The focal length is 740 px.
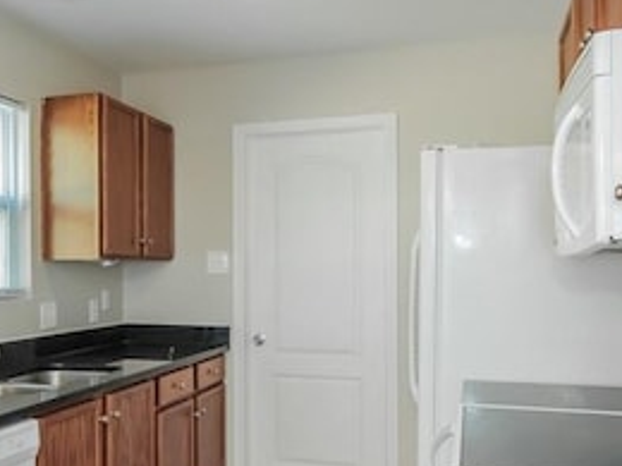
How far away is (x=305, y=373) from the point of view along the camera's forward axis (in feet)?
13.1

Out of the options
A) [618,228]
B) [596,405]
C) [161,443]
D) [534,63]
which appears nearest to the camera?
[618,228]

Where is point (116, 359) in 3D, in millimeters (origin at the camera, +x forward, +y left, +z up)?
(3383, 920, -595)

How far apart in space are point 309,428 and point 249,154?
1.52m

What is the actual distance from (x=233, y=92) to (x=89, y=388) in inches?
81.3

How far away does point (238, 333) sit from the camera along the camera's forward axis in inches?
159

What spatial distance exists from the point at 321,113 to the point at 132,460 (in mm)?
2028

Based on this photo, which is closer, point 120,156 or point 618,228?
point 618,228

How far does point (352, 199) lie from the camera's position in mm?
3953

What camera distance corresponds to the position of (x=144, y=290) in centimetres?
412

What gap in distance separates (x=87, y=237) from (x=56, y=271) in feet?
0.94

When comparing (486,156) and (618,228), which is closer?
(618,228)

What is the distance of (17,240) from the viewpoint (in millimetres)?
3212

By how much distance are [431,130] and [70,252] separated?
1.88m

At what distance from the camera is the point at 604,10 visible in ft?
5.76

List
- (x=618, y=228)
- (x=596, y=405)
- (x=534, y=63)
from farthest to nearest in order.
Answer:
(x=534, y=63) > (x=596, y=405) > (x=618, y=228)

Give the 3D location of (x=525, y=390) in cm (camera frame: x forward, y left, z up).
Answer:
(259, -71, -53)

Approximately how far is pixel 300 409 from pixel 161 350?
82cm

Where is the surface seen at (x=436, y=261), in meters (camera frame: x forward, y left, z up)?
(2.83, -0.45, -0.11)

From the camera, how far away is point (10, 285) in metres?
3.17

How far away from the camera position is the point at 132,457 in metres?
2.88

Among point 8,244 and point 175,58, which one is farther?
point 175,58

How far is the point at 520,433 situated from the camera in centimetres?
199
